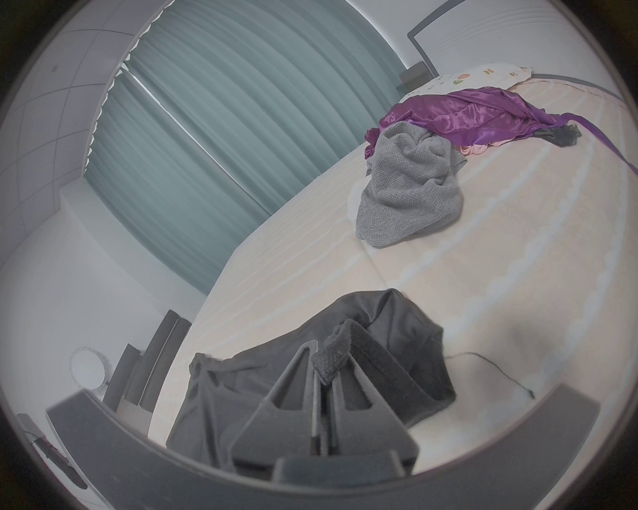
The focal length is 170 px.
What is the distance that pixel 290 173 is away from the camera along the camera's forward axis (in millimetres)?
1349

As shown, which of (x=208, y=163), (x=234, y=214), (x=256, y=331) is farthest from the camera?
(x=234, y=214)

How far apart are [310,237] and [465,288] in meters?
0.359

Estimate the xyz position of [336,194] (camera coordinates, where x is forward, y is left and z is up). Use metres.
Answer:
(0.544, -0.057, 0.198)

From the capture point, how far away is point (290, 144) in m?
1.210

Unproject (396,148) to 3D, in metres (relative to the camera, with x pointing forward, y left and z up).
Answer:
(0.195, -0.104, 0.142)

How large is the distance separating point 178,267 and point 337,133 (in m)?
2.416

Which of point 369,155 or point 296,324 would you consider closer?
point 296,324

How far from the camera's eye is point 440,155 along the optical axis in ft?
0.637

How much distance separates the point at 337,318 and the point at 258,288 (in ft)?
1.078

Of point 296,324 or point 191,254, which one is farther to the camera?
point 191,254

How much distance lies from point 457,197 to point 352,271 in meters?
0.172

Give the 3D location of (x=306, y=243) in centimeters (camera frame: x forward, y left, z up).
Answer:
(42.8, 2.9, 2.9)

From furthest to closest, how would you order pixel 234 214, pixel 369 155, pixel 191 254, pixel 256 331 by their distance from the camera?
pixel 191 254 > pixel 234 214 > pixel 369 155 > pixel 256 331

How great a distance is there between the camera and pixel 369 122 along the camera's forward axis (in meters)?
1.112

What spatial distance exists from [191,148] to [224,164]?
36.0cm

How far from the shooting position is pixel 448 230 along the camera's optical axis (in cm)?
17.7

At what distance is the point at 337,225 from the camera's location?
1.245 feet

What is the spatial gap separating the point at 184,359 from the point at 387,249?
0.796 meters

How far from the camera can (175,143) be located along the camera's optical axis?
1084 millimetres

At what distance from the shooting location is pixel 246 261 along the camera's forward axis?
0.769 metres

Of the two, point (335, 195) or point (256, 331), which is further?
point (335, 195)

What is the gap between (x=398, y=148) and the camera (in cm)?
19.9
